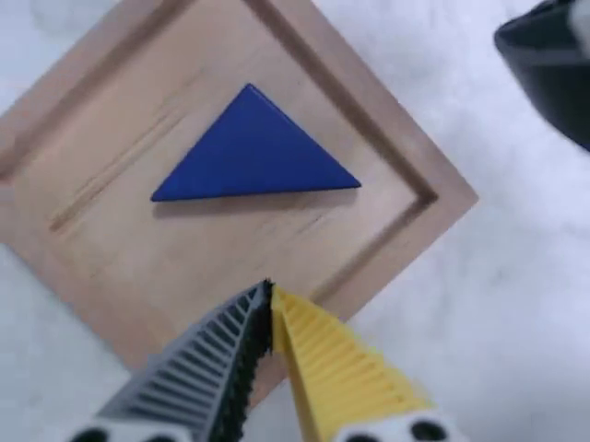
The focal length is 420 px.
Straight-line distance, the surface at [470, 74] to the blue triangle at [253, 152], in cm? Format: JSON
Answer: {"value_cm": 7.9}
Who's closer to the camera, the surface at [225, 18] or the surface at [245, 340]? Format: JSON
Answer: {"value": "surface at [245, 340]"}
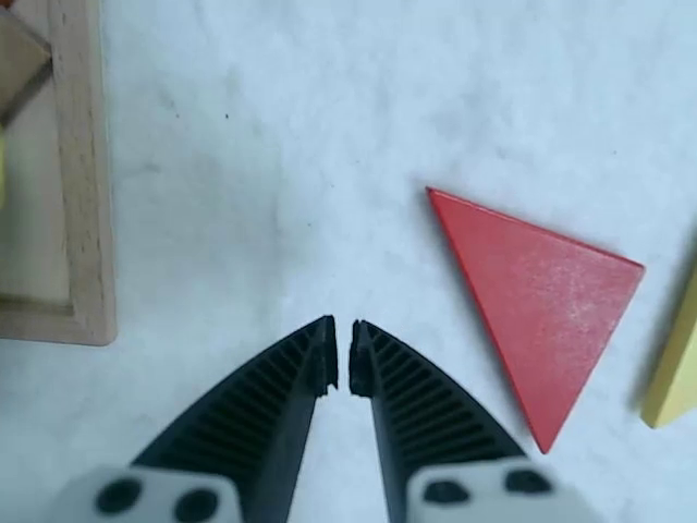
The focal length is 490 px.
Straight-line distance, the red triangle at [539, 293] to the surface at [614, 347], in cm? Format: JSON
Answer: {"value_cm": 3.6}
Who's closer to the camera, the surface at [69, 144] or the surface at [614, 347]? Format: JSON
Answer: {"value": "surface at [69, 144]"}
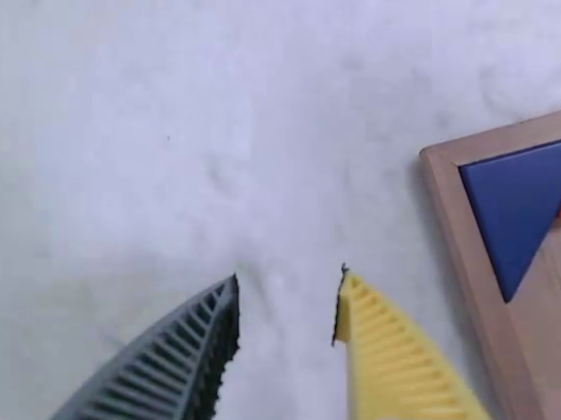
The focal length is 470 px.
Straight-line distance, the surface at [351, 332] to the tray at [442, 178], in cm? Format: JSON
Answer: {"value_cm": 8.3}
Who's closer to the camera, the tray at [442, 178] or the surface at [357, 384]? Format: JSON
Answer: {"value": "surface at [357, 384]"}
